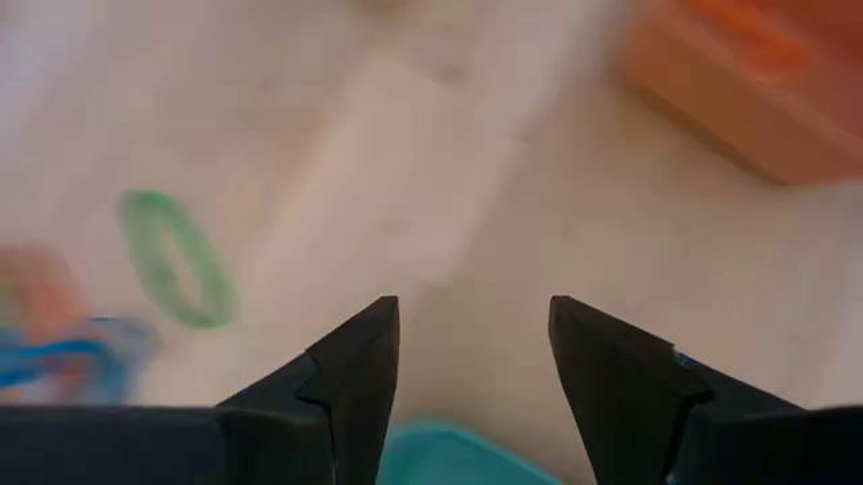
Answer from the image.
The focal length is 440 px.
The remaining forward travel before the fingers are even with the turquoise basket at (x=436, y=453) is 6.7 cm.
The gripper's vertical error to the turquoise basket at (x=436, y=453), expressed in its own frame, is 11.0 cm down.
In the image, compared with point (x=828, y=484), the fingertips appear higher.
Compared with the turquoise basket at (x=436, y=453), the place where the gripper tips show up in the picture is higher.
